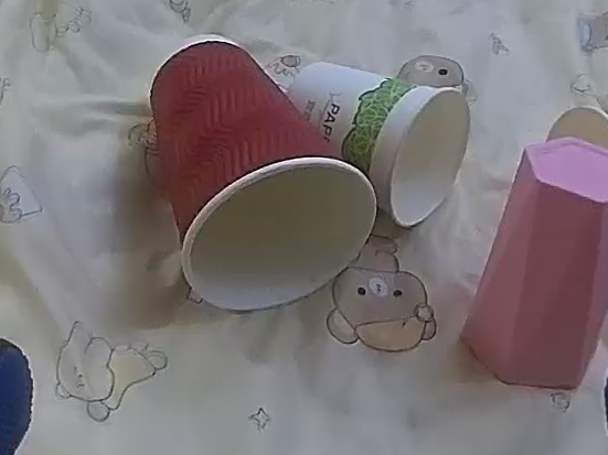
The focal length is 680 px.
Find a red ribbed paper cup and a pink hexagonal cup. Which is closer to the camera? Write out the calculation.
Red ribbed paper cup: pixel (272, 214), depth ≈ 27.8 cm
Pink hexagonal cup: pixel (566, 224), depth ≈ 24.5 cm
Depths: 24.5 < 27.8
Closer: pink hexagonal cup
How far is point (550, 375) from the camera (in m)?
0.272
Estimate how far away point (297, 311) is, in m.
0.299
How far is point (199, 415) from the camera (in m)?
0.244
